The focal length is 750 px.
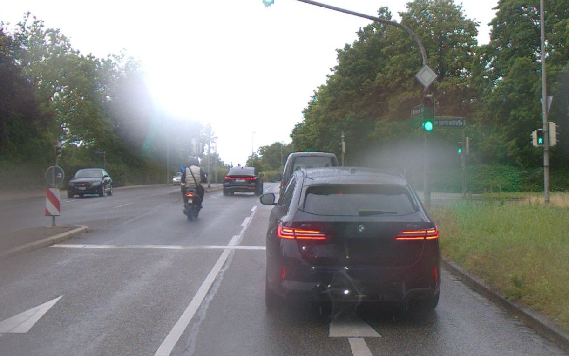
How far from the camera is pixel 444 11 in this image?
57.1 m

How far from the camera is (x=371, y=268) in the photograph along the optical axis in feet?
23.5

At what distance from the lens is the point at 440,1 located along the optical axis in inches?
2262

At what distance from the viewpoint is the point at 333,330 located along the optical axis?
712 centimetres

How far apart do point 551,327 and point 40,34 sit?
6625 cm

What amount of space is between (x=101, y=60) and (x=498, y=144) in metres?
45.8

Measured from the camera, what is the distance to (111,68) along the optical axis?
7917 cm

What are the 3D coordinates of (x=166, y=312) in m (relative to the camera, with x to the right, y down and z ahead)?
(-1.24, 1.35, 8.04)

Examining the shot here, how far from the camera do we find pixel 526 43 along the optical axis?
4687cm

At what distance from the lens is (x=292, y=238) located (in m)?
7.19

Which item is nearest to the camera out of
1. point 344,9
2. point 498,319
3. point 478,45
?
point 498,319

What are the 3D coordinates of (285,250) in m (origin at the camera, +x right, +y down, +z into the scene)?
(0.01, 0.66, 7.21)

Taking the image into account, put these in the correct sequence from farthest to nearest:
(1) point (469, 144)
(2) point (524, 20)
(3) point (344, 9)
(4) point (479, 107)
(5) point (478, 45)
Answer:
(5) point (478, 45) > (4) point (479, 107) > (2) point (524, 20) > (1) point (469, 144) > (3) point (344, 9)

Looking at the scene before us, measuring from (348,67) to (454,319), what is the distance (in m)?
58.7

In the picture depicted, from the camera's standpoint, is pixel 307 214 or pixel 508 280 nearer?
pixel 307 214

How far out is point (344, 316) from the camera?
718cm

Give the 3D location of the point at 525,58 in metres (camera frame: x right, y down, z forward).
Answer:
(14.56, -6.89, 44.76)

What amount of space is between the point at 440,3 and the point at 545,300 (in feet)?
173

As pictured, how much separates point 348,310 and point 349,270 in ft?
1.16

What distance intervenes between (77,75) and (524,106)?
135ft

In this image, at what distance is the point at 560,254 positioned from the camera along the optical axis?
360 inches

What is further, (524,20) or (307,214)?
(524,20)

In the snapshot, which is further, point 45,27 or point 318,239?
point 45,27
